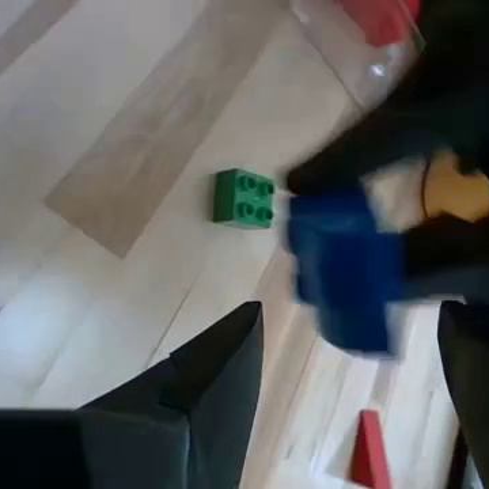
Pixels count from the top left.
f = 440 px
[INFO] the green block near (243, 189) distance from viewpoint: 264mm.
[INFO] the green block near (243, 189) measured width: 35mm.
